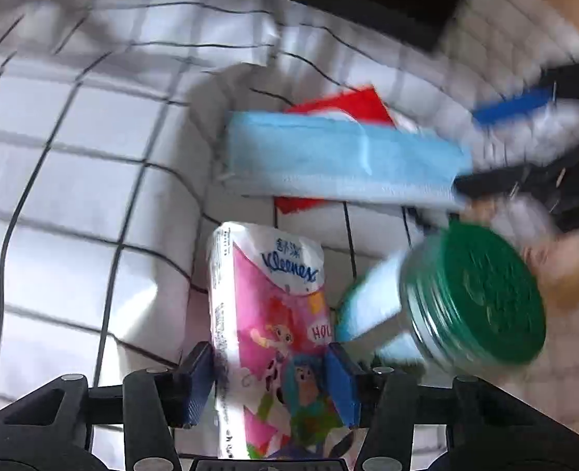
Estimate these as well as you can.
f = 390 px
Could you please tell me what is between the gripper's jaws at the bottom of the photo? A pink and white patterned pack is between the gripper's jaws.
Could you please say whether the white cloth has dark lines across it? Yes, it does.
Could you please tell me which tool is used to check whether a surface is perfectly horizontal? A spirit level
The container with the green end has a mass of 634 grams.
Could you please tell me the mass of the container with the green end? The container with the green end has a mass of 634 grams.
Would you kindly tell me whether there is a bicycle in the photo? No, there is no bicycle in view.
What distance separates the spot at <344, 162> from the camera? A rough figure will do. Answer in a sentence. It's 23 centimeters away.
